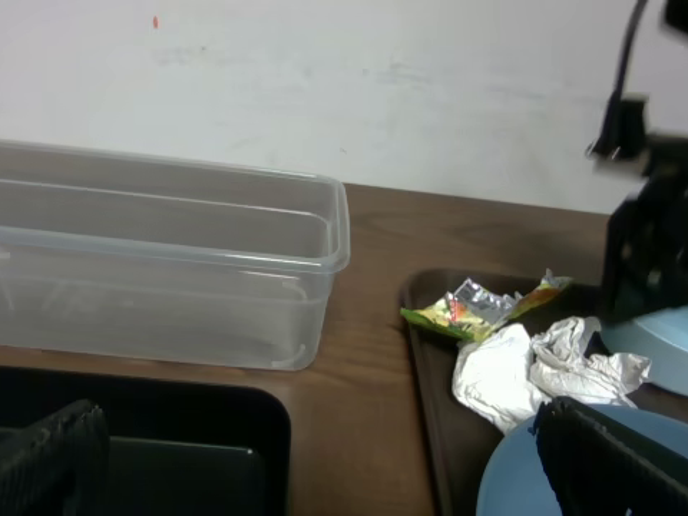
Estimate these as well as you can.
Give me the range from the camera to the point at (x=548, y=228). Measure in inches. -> 23.1 in
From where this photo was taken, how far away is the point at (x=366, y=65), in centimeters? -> 54.0 cm
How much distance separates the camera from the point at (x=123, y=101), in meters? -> 0.554 m
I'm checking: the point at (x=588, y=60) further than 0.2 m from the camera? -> yes
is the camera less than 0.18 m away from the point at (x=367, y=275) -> no
